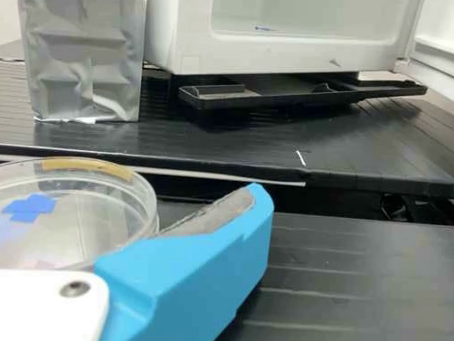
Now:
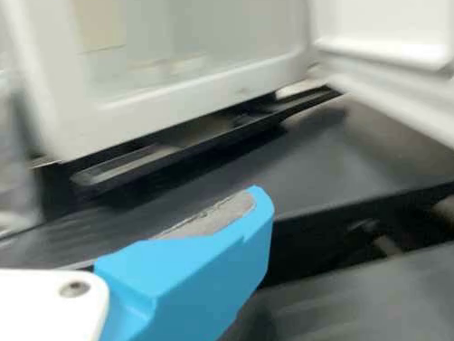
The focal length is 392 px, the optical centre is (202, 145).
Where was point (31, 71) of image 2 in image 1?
out of view
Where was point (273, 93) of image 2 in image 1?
[357, 73]
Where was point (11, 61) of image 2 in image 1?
out of view
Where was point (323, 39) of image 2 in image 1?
[424, 36]
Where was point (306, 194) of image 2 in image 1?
[379, 163]
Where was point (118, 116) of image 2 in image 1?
[225, 49]
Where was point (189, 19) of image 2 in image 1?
out of view
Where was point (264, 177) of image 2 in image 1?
[339, 141]
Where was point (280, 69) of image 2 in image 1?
[372, 52]
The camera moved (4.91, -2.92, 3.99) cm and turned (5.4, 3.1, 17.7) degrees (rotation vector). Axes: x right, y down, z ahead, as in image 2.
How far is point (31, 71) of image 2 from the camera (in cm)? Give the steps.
Match in image 1: out of view, so can't triangulate
Depth by eye ≈ 30.2 cm
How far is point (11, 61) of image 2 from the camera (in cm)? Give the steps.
Match in image 1: out of view, so can't triangulate
Depth by eye ≈ 34.2 cm
